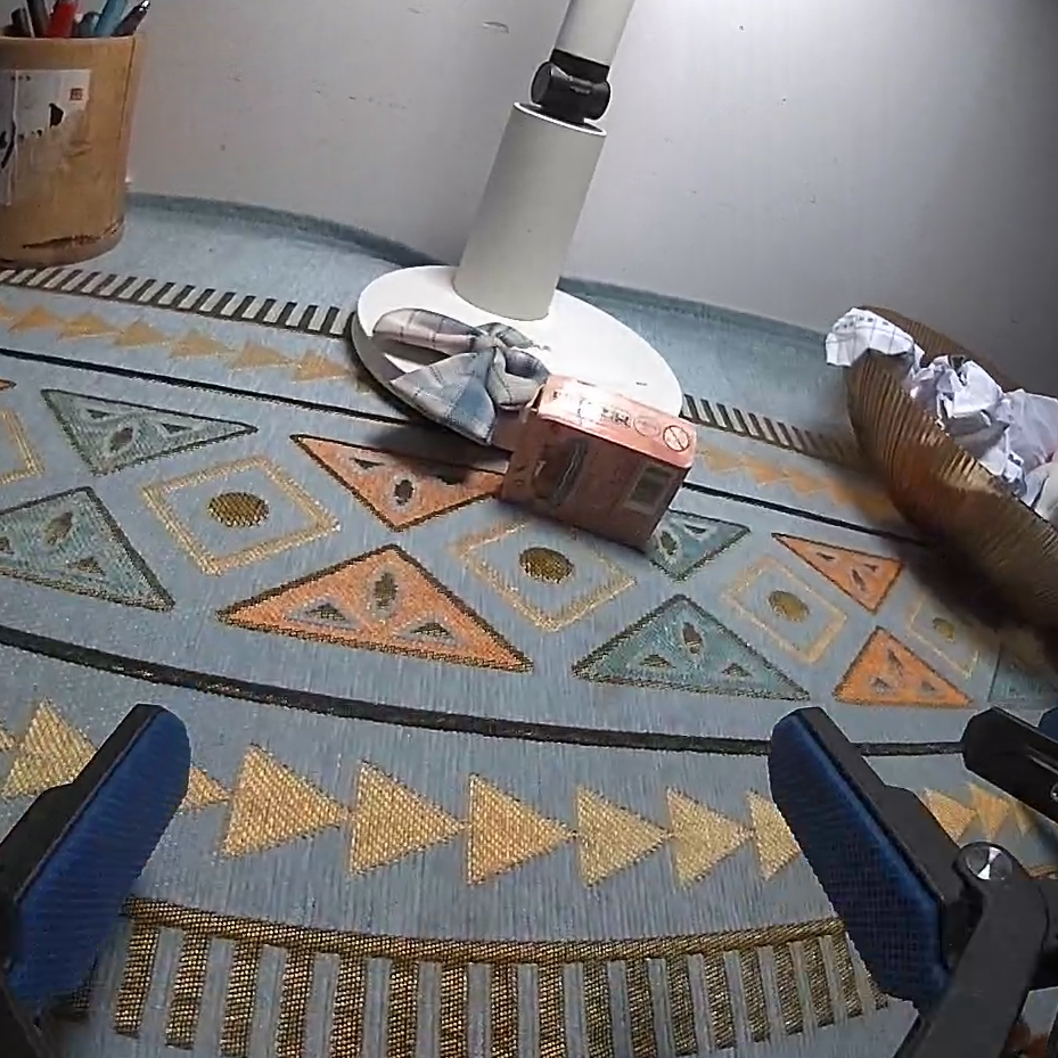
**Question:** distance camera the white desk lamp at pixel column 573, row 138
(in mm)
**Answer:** The depth of the white desk lamp at pixel column 573, row 138 is 276 mm.

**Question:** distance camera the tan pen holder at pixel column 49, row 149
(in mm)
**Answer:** The depth of the tan pen holder at pixel column 49, row 149 is 255 mm.

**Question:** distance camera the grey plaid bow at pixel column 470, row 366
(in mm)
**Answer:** The depth of the grey plaid bow at pixel column 470, row 366 is 249 mm.

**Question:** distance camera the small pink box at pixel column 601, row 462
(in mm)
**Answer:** The depth of the small pink box at pixel column 601, row 462 is 228 mm.

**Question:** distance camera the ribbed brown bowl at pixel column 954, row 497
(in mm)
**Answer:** The depth of the ribbed brown bowl at pixel column 954, row 497 is 255 mm.

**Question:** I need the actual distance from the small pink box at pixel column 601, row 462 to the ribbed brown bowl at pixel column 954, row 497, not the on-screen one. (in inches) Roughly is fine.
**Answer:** The 3D distance between the small pink box at pixel column 601, row 462 and the ribbed brown bowl at pixel column 954, row 497 comes to 7 in.

